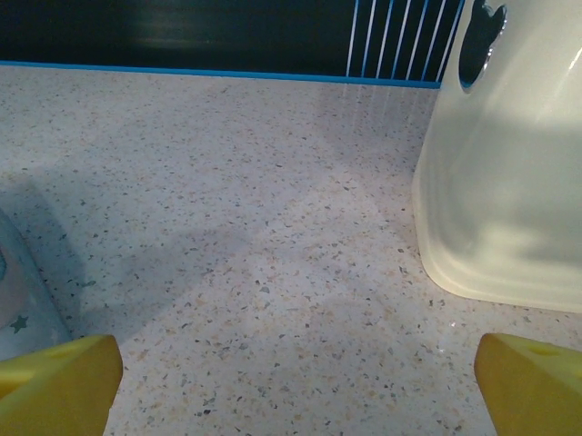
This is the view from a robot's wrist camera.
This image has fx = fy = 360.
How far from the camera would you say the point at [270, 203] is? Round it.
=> Approximately 0.26m.
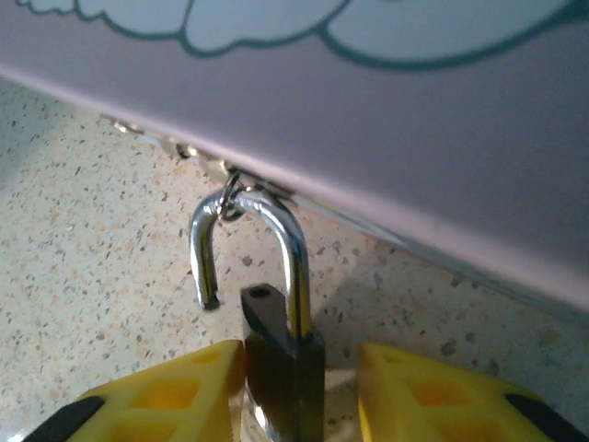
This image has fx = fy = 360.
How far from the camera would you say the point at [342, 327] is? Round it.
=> Approximately 0.10m.
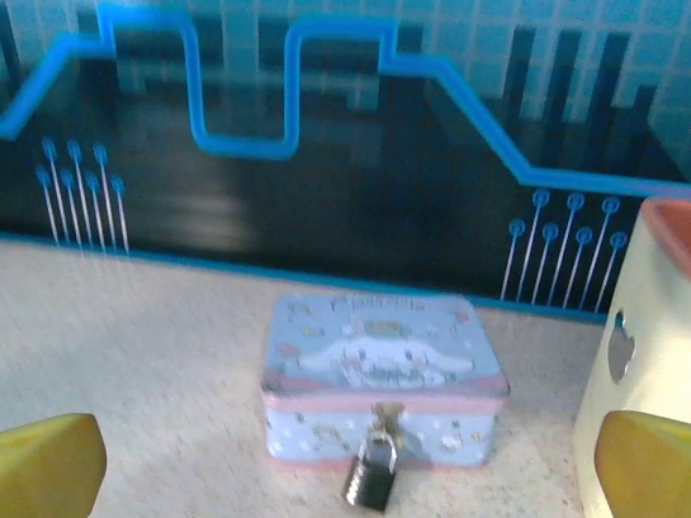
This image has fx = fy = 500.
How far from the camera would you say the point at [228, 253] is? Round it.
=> Approximately 0.65m.
